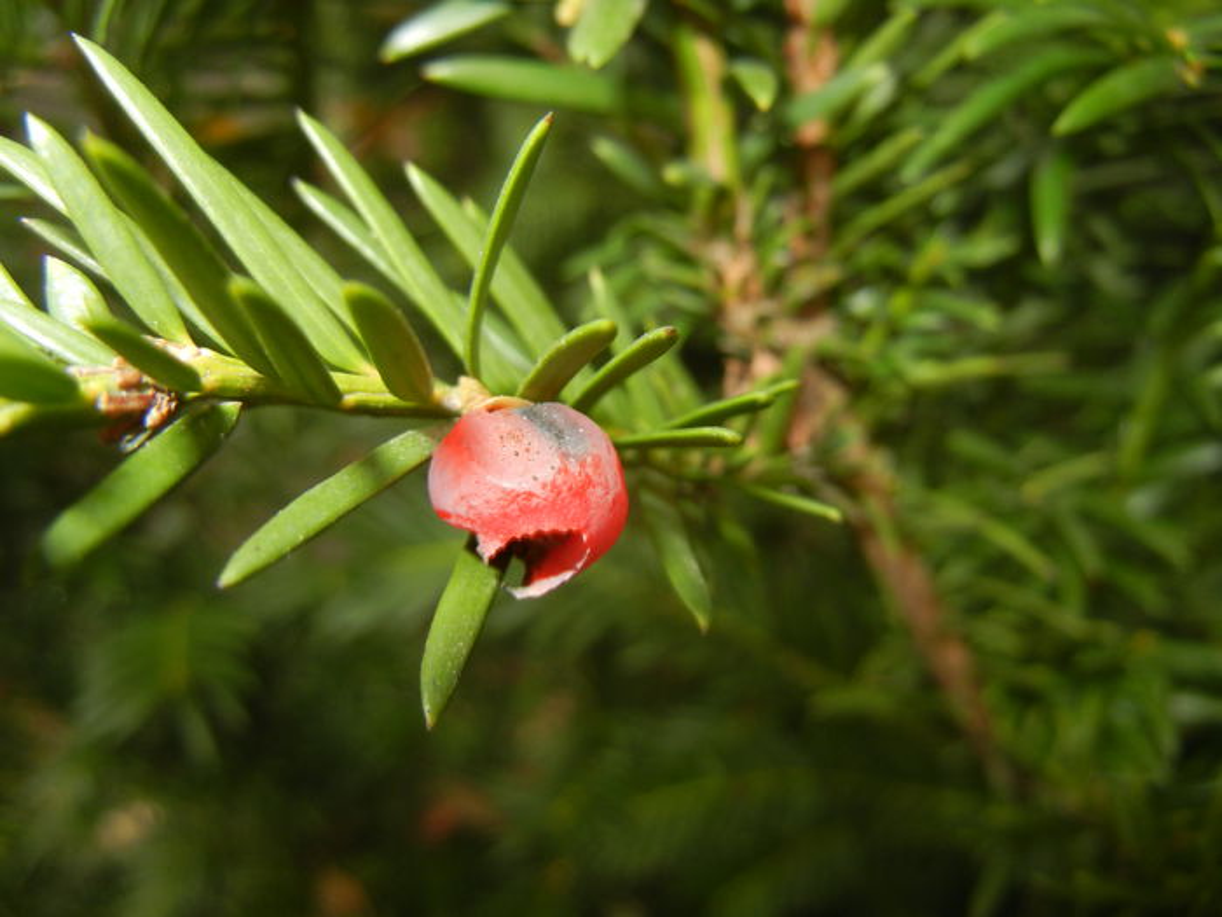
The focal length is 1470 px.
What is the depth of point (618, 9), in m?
0.093
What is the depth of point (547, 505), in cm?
7.3
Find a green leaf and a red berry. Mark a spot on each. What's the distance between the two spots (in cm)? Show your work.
Green leaf: pixel (227, 208), depth ~ 7.4 cm
Red berry: pixel (531, 489), depth ~ 7.3 cm
Offset across the image ~ 2.1 cm
Depth offset = 7.4 - 7.3 = 0.1 cm
Distance = sqrt(offset across the image**2 + depth offset**2) = sqrt(2.1**2 + 0.1**2) = 2.1 cm
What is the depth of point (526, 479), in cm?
7.2
